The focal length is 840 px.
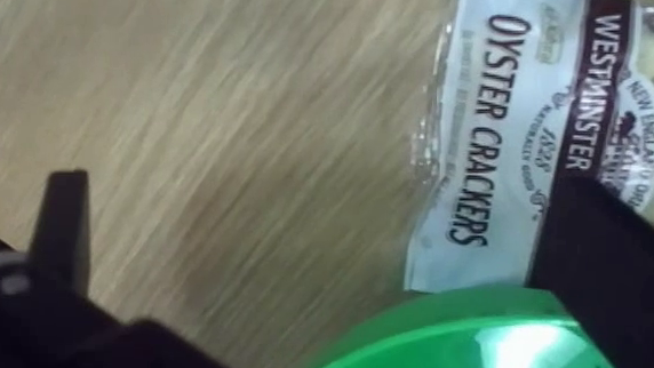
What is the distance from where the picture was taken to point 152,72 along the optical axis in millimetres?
246

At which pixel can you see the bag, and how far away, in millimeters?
(497, 132), 242 millimeters

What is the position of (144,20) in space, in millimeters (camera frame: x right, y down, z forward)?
(-53, -48, 240)

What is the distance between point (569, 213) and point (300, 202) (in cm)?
11.0

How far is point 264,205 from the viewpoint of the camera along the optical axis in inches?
10.33

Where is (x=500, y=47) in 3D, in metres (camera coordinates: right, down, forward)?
(0.046, -0.037, 0.236)

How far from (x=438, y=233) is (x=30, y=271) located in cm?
16.4

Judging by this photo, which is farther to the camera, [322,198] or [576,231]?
[322,198]

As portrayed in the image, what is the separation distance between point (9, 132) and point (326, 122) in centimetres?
10.0

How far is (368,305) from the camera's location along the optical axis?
275 mm

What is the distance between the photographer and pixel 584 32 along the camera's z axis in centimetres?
23.1

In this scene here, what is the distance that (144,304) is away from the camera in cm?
27.8

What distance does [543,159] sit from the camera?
24.3 cm

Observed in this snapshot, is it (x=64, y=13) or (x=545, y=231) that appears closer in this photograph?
(x=545, y=231)

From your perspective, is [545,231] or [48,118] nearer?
[545,231]

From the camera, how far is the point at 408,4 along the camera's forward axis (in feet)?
0.777

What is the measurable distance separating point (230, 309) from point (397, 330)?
0.072 metres

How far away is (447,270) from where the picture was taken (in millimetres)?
264
